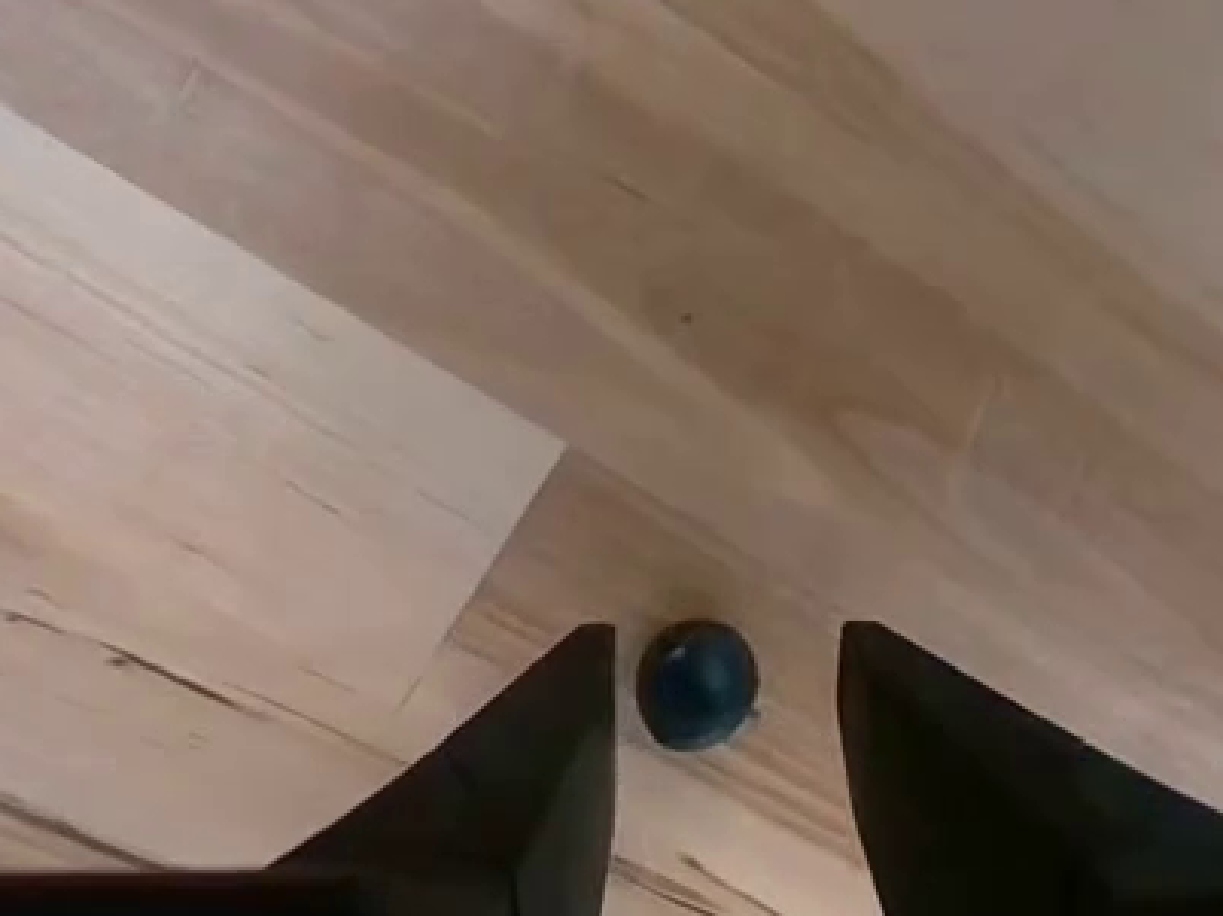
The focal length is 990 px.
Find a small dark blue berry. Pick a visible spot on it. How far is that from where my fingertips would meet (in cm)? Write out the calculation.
Where the fingertips would meet: pixel (740, 661), depth ≈ 10.9 cm
Small dark blue berry: pixel (698, 683), depth ≈ 11.8 cm
Ahead = object depth − fingertip depth = 11.8 − 10.9 = 0.9 cm
Right of the fingertips ≈ -0.4 cm
Down from the fingertips ≈ 0.4 cm
Distance = √(ahead² + right² + down²) = √(0.9² + (-0.4)² + 0.4²) = 1.1 cm
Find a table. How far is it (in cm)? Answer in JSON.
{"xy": [1114, 308], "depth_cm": 10.7}
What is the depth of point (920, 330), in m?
0.109
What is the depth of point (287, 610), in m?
0.127
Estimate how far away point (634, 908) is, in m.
0.145
